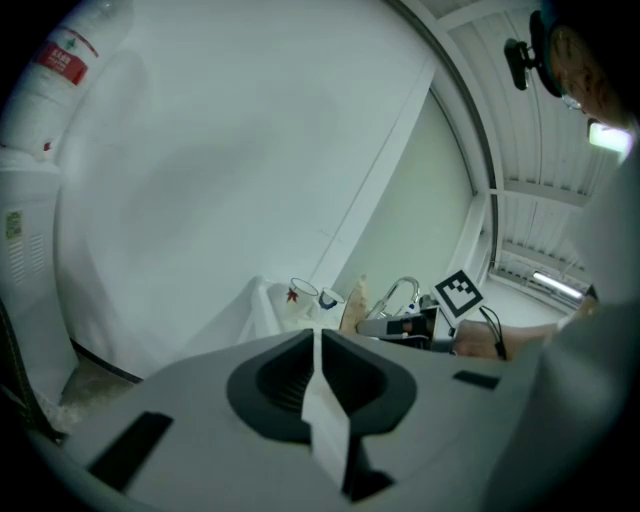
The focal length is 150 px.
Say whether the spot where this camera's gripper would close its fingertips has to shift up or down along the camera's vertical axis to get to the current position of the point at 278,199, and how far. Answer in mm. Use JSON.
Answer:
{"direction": "up", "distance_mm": 202}

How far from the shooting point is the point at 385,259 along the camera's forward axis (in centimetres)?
84.8

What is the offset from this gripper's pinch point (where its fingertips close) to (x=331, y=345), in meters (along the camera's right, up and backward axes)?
(0.000, -0.007, 0.017)

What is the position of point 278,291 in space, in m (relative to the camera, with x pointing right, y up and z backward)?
(-0.107, -0.093, -0.382)

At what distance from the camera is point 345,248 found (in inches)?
20.10

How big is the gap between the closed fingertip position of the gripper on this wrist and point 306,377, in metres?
0.04

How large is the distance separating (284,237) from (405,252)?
2.780ft

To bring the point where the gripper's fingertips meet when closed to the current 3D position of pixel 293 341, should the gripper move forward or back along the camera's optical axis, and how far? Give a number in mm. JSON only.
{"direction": "back", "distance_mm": 25}

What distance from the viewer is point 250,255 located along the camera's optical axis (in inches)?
15.27

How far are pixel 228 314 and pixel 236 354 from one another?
43.2cm

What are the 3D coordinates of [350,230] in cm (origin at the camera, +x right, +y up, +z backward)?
(10.5, 8.6, -49.7)

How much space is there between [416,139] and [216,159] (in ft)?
3.46

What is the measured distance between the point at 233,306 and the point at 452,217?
184.1cm

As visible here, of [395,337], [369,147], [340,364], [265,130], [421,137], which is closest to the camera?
[340,364]

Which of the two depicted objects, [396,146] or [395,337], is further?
[396,146]

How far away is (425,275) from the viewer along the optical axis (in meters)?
1.20

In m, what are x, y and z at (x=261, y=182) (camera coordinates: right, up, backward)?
(-0.146, 0.186, -0.345)

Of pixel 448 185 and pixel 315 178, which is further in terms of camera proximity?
pixel 448 185

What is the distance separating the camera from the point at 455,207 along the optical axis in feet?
3.85

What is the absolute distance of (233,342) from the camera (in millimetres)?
433

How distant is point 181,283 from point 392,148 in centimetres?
82.7

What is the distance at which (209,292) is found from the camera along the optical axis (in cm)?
36.4

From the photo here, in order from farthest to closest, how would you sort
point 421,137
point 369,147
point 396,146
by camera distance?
point 421,137 > point 396,146 > point 369,147

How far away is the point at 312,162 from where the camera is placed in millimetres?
380

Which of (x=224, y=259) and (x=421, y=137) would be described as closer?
(x=224, y=259)

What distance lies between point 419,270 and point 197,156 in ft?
4.73

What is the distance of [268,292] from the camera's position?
385 millimetres
